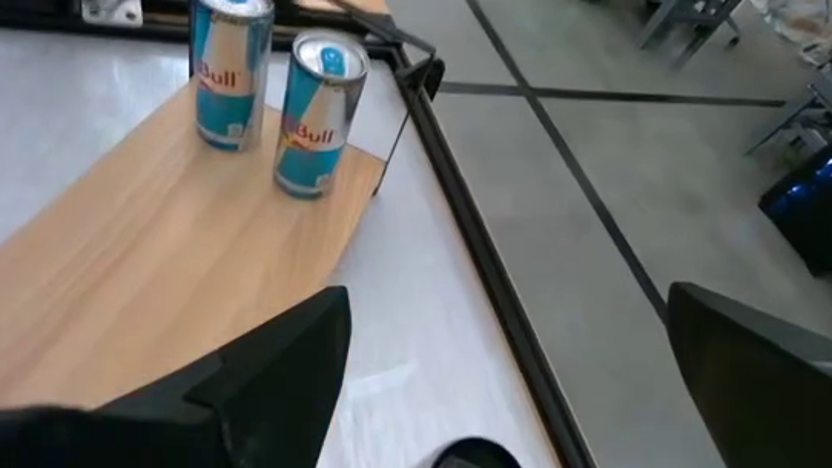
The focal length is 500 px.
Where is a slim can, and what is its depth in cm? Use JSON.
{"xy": [327, 60], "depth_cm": 33.9}
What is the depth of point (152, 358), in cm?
31.4
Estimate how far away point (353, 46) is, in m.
0.36
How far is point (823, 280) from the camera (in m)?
2.45
